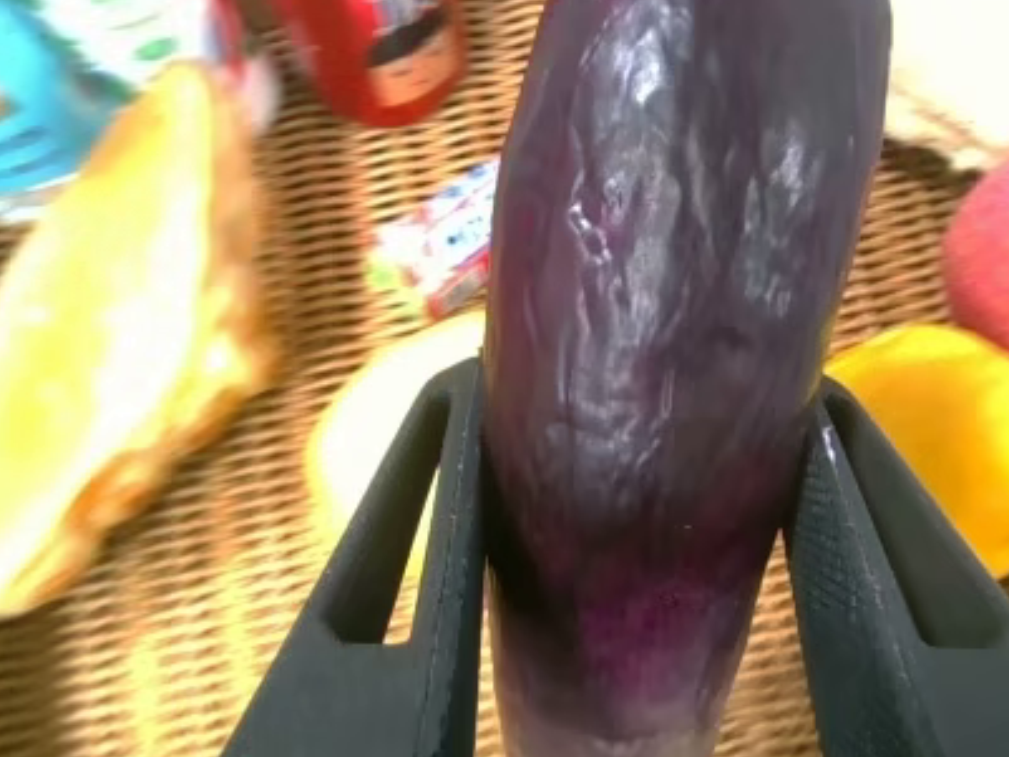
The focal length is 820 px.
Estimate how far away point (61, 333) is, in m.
0.213
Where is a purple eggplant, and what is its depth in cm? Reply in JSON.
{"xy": [688, 292], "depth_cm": 8.3}
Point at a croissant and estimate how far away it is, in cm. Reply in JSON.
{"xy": [96, 370], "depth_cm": 20.9}
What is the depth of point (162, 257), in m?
0.211
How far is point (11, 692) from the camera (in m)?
0.238
